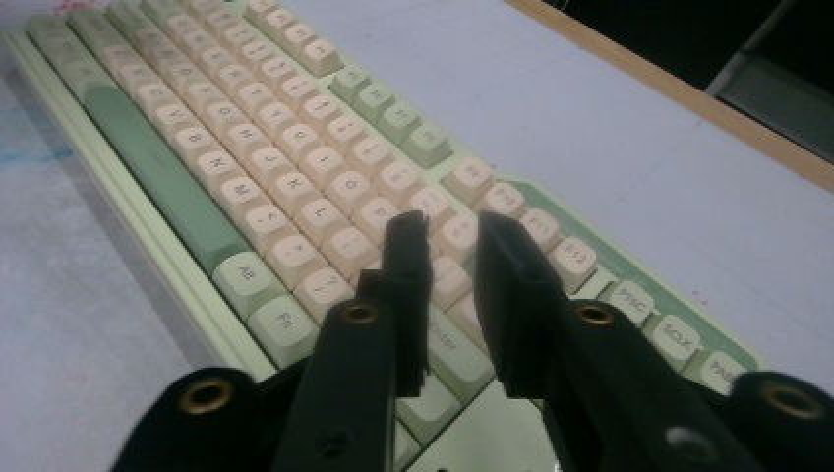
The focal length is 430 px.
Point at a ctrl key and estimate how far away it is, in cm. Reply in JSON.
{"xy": [282, 327], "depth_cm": 14.1}
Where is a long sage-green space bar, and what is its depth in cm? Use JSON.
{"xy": [213, 240], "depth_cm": 15.7}
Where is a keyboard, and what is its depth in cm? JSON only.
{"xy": [258, 154], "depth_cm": 18.5}
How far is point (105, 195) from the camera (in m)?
0.182
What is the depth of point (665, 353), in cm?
15.3
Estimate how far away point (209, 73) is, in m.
0.219
